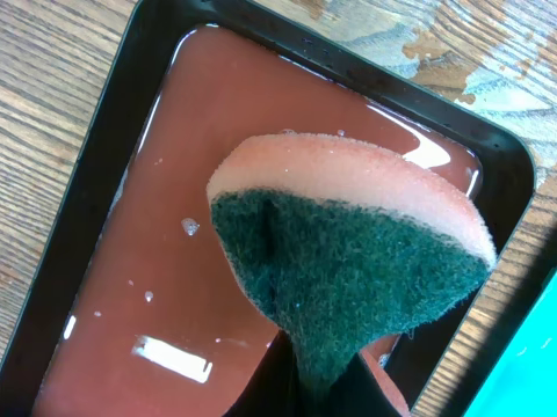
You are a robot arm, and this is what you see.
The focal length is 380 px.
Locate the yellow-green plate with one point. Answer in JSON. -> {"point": null}
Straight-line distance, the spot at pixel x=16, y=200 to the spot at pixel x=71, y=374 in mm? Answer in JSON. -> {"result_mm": 103}
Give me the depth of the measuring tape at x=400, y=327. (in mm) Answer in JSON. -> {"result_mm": null}
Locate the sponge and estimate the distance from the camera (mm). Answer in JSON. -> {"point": [357, 272], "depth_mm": 62}
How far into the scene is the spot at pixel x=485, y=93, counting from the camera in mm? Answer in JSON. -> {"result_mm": 194}
